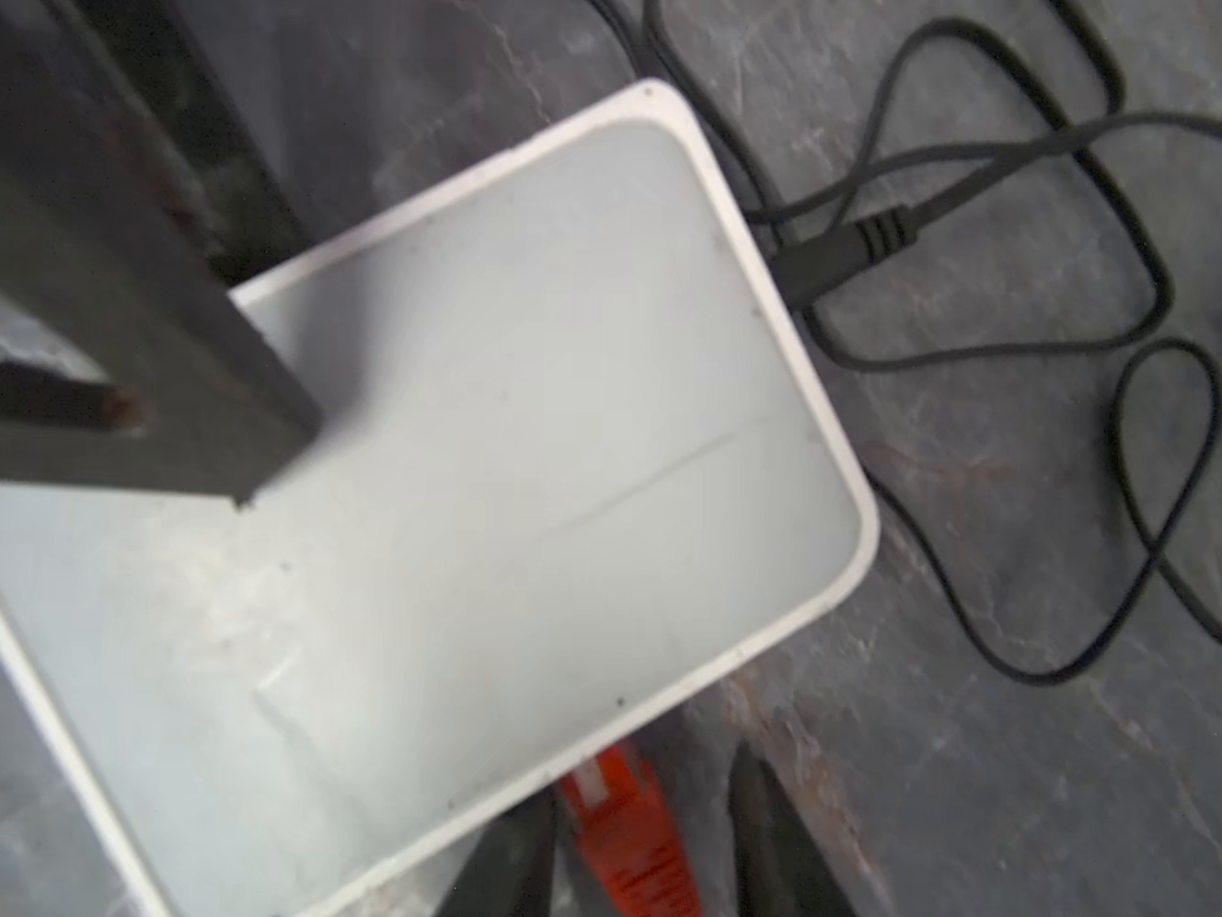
Tell me the move, in the camera's own directions (left/right, up/down, forward/back), that brings the red plug seen at (623, 829) to where the white switch seen at (417, 504) is. [mm] Use signs: + is right and down and forward. [-25, -45, -12]
is the white switch more than 40 mm across
Return a boolean. true
